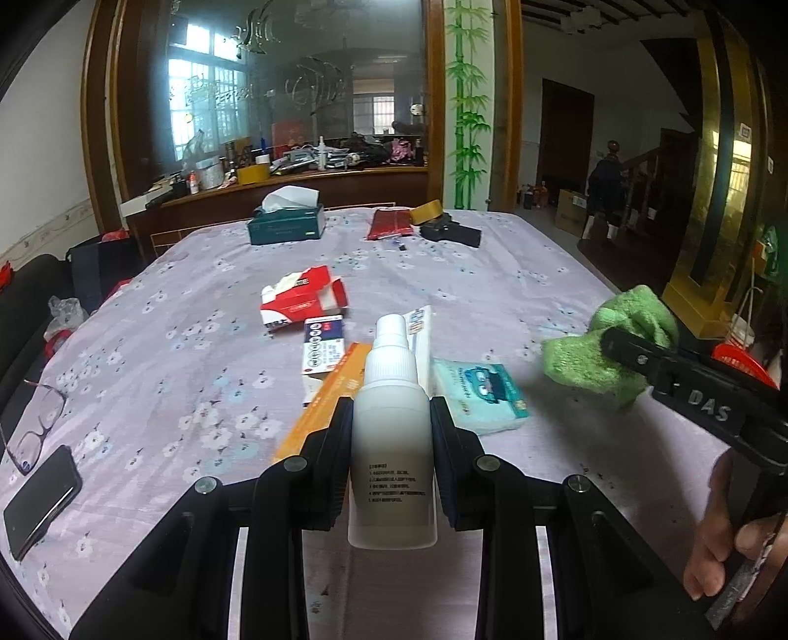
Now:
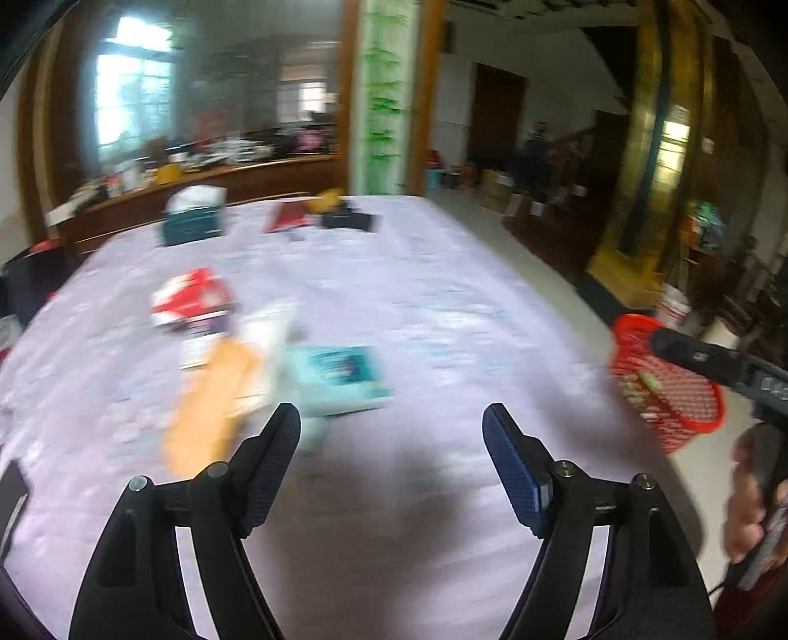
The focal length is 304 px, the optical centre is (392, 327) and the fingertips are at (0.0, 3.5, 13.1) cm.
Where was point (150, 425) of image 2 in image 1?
[250, 433]
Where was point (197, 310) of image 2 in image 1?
[308, 312]
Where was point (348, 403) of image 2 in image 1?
[501, 422]
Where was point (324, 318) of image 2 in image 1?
[452, 331]
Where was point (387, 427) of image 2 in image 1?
[539, 446]
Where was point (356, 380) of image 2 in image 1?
[504, 398]
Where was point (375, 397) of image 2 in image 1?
[523, 416]
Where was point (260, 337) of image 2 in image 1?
[410, 348]
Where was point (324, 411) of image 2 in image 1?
[481, 429]
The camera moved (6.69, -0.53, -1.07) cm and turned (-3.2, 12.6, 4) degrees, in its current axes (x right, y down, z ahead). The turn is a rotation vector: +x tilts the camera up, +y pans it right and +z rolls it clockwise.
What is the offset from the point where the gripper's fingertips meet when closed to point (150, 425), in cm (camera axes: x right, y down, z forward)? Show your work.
In image 1: (250, 433)
Lens distortion: too large to triangulate
Depth by eye: about 19.6 cm
Right of the camera: about -21.6 cm
Down from the camera: about 8.8 cm
From the fingertips = (right, down, depth) - fingertips = (-21.6, 8.8, 19.6) - (0.0, 3.5, 13.1) = (-21.6, 5.3, 6.5) cm
Between the fingers? no
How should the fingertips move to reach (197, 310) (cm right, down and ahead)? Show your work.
In image 1: (308, 312)
Lens distortion: too large to triangulate
Depth by eye: about 27.0 cm
Right of the camera: about -20.4 cm
Down from the camera: about -1.7 cm
From the fingertips = (right, down, depth) - fingertips = (-20.4, -1.7, 27.0) - (0.0, 3.5, 13.1) = (-20.4, -5.2, 13.9) cm
Between the fingers? no
